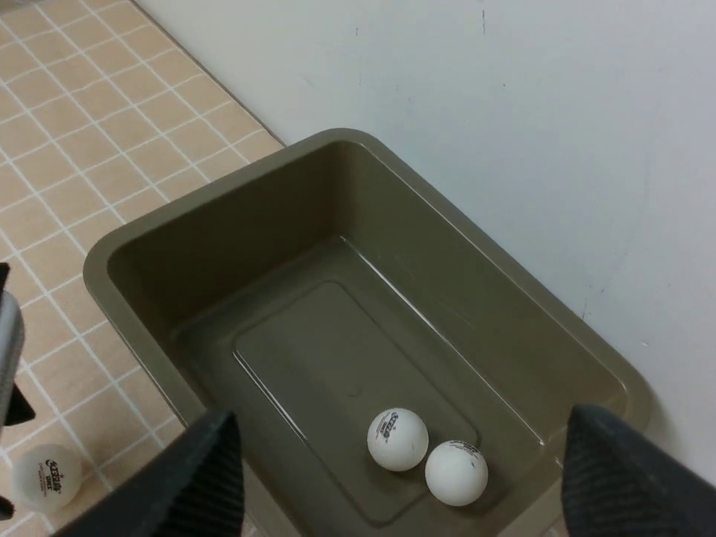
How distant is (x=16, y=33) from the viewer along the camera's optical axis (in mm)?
701

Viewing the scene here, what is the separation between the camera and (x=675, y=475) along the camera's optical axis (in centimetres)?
8.9

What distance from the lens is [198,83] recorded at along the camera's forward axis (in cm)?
68.6

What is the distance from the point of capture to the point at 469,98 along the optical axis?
1.394ft

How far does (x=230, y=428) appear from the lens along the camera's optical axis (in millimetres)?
108

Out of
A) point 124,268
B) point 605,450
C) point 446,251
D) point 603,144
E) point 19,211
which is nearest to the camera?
point 605,450

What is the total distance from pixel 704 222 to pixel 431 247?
20.1cm

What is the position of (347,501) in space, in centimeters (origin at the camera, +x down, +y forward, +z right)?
(15.1, 43.7, -0.7)

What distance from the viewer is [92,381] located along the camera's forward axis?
0.47 metres

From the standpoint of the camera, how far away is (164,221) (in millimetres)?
456

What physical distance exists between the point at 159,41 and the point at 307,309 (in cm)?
37.3

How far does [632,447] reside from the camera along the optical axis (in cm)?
9.6

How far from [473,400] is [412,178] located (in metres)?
0.17

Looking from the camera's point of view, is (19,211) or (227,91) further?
(227,91)

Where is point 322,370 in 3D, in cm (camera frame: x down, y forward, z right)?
(7.4, 49.4, -2.6)

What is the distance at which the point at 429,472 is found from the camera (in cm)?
43.3

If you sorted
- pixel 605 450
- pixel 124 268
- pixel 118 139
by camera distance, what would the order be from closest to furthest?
pixel 605 450 < pixel 124 268 < pixel 118 139

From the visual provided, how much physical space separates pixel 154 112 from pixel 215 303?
23.2 cm

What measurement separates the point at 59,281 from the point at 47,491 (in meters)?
0.17

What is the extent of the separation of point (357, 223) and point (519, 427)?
0.673ft

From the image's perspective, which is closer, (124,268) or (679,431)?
(679,431)

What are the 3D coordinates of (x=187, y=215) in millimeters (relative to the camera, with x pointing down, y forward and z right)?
(-36, 466, -116)

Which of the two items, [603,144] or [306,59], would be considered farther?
[306,59]
